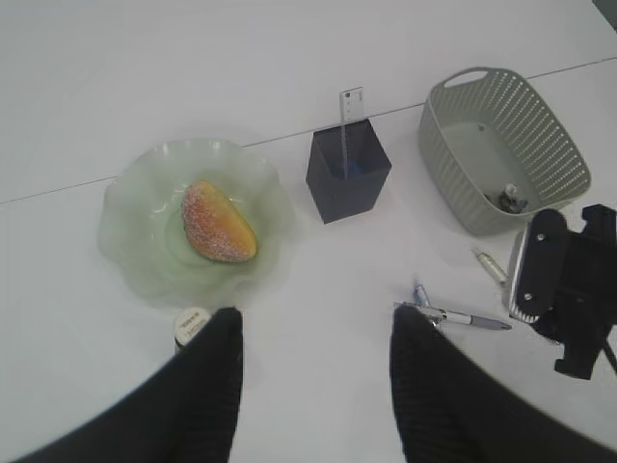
Give a pixel on the plate, and its distance along the optical axis in cm. Answer: (130, 251), 55 centimeters
What's the distance to the spot at (40, 411) from the camera position, in cm? Answer: The depth is 50 centimeters.
Give me the range from the camera to the spot at (532, 424). Use cm. Answer: It's 7 centimeters away.
